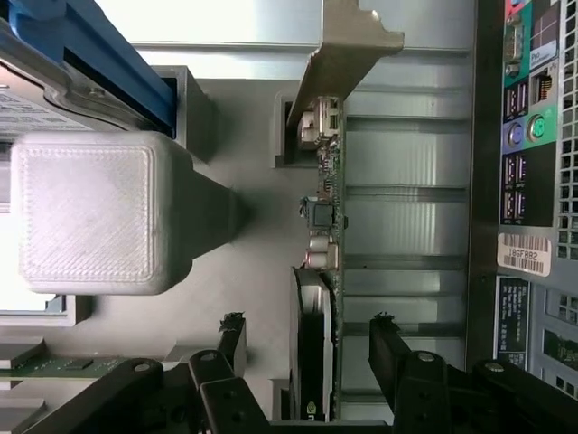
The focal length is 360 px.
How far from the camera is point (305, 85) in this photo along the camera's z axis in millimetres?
107

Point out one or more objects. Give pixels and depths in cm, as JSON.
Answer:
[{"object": "gpu", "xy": [318, 218], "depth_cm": 13.0}]

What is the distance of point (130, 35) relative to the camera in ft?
0.664

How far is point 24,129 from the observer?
146 mm

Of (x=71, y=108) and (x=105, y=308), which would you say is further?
(x=105, y=308)

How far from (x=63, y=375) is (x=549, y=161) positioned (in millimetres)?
248

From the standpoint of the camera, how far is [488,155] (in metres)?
0.187

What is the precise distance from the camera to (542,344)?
181mm

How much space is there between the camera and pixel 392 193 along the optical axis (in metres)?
0.205

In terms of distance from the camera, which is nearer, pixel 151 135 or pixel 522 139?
pixel 151 135

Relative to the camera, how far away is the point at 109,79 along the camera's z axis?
105mm

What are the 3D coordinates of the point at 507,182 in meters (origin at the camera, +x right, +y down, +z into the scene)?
(0.113, -0.020, 0.182)

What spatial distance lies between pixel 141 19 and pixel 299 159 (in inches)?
4.90

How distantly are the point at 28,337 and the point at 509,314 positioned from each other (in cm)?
26.5

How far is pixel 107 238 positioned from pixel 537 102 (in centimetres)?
18.6

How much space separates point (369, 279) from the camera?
0.678 ft

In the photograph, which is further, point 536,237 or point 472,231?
point 472,231

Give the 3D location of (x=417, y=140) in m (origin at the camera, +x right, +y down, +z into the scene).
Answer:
(0.074, -0.046, 0.204)
